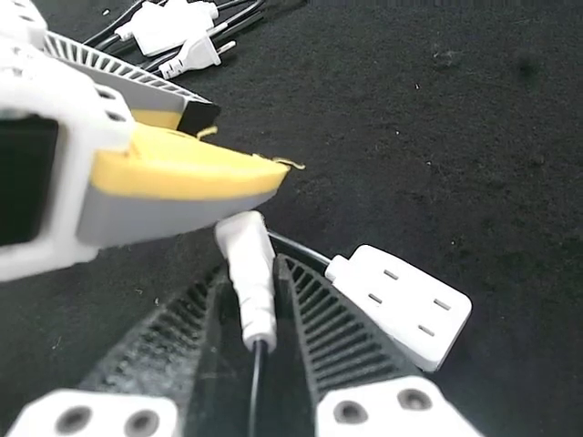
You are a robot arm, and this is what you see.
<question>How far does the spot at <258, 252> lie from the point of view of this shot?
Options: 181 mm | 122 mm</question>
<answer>122 mm</answer>
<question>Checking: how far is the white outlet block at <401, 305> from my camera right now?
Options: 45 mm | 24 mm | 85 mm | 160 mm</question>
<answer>160 mm</answer>
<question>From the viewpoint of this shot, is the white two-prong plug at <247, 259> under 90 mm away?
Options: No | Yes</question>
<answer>No</answer>
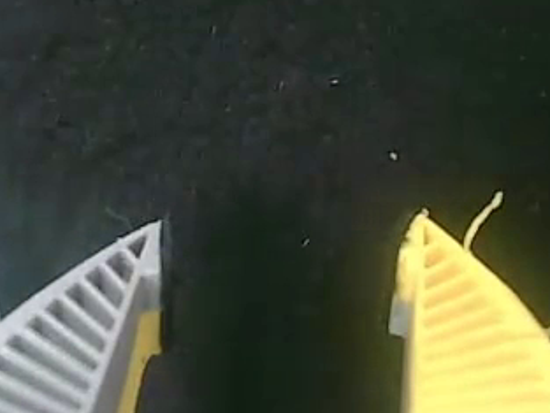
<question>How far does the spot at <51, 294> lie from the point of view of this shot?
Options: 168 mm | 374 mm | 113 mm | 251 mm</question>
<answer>113 mm</answer>
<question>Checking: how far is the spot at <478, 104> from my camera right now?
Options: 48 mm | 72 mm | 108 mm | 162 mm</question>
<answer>162 mm</answer>
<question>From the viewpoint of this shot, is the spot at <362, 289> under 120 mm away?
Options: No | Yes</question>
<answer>No</answer>
